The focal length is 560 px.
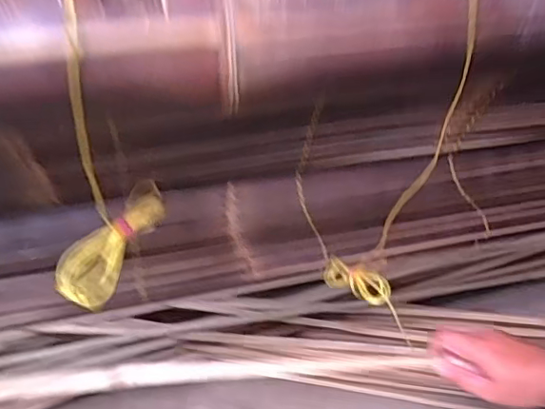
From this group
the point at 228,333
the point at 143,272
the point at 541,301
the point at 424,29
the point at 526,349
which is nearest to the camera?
the point at 424,29

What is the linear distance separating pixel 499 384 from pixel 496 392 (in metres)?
0.011

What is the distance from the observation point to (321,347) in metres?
0.994

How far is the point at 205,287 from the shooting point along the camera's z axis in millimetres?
558

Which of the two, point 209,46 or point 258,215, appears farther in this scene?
point 258,215

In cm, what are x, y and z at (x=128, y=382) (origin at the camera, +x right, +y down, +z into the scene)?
(-15.5, 19.2, 60.2)

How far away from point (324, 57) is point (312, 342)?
2.571ft

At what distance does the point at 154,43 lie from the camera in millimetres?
263

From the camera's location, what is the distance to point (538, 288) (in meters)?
1.238

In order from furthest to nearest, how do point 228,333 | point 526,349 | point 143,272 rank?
point 228,333
point 526,349
point 143,272

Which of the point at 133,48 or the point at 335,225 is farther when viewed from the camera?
the point at 335,225

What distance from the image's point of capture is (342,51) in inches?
11.21

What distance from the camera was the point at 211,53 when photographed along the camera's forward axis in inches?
10.55

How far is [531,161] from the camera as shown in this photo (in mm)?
694

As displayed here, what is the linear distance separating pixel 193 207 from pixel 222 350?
44.9 cm

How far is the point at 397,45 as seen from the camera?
0.291 meters

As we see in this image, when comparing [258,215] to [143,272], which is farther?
[258,215]

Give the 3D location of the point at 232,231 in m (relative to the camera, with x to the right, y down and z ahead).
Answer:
(-0.042, 0.029, 0.591)

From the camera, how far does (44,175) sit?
1.683ft

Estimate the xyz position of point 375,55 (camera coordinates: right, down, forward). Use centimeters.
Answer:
(5.4, -7.8, 29.2)

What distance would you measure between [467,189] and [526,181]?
78 millimetres

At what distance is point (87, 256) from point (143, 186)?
0.217m

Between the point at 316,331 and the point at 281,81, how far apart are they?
0.783 m
